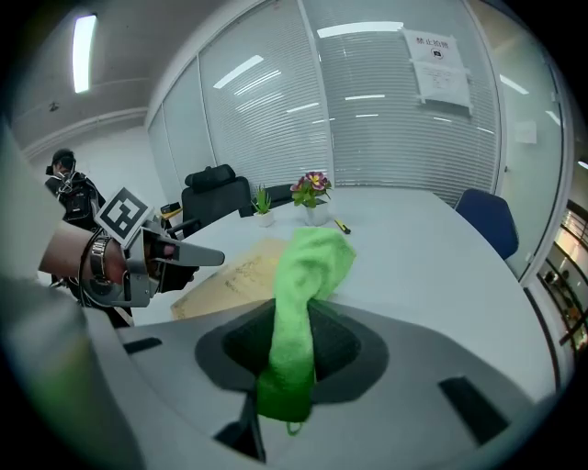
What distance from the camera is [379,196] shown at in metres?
0.567

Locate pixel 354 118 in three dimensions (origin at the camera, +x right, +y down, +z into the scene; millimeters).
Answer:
(332, -630, 604)

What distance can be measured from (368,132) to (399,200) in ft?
1.414

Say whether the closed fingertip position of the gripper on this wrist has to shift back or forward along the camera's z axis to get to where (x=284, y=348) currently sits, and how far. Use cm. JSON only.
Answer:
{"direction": "back", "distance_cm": 2.3}

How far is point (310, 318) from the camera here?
93 mm

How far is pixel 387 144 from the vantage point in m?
0.596

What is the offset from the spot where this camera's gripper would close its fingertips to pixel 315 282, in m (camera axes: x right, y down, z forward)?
(0.025, -0.012, 0.003)

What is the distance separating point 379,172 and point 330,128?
38.1 centimetres

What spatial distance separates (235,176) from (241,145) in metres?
0.287

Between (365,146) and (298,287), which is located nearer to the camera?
(298,287)

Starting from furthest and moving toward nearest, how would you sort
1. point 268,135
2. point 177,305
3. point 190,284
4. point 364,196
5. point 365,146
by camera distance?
point 268,135, point 365,146, point 364,196, point 190,284, point 177,305

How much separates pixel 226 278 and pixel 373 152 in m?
0.884

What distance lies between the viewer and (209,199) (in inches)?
39.39

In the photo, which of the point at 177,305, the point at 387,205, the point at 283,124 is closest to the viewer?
the point at 177,305

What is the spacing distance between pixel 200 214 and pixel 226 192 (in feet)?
0.889

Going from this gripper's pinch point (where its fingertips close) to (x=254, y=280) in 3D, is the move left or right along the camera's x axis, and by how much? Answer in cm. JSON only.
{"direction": "left", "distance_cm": 5.0}

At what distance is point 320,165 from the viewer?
2.681 feet

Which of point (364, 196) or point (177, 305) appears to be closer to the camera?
point (177, 305)

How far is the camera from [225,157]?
3.615 ft

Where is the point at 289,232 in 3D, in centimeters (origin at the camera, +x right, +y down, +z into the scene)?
(-1.2, 0.0, 39.6)

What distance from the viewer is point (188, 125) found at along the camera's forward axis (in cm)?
108.5

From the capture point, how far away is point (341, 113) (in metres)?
0.616

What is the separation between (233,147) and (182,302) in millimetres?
1240

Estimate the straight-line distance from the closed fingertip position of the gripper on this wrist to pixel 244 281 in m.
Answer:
0.106

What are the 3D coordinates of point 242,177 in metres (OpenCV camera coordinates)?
(-0.437, -0.464, 1.083)

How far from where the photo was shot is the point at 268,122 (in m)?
0.798

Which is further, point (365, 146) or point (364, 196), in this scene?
point (365, 146)
